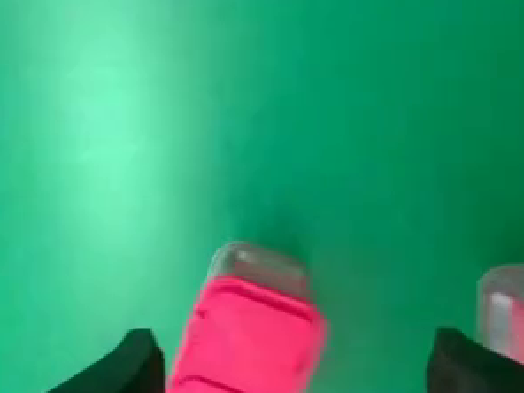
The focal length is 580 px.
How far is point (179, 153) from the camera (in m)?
0.279
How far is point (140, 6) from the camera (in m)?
0.269
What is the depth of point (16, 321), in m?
0.300
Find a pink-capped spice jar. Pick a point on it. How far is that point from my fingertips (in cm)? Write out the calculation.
Where the fingertips would meet: pixel (293, 361), depth ≈ 11.0 cm
Pink-capped spice jar: pixel (254, 342), depth ≈ 20.4 cm
Ahead = object depth - fingertip depth = 20.4 - 11.0 = 9.4 cm
Right of the fingertips ≈ -0.5 cm
Down from the fingertips ≈ 1.0 cm
Total distance = √(ahead² + right² + down²) = √(9.4² + (-0.5)² + 1.0²) = 9.5 cm
